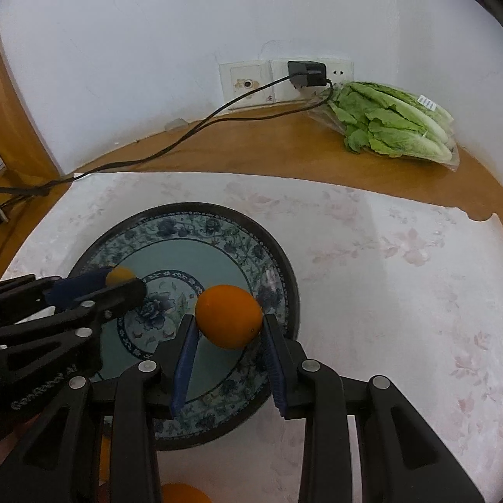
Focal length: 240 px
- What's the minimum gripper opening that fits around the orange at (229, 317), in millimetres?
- It's about 33 mm across.
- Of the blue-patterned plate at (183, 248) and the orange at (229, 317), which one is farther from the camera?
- The blue-patterned plate is the farther one.
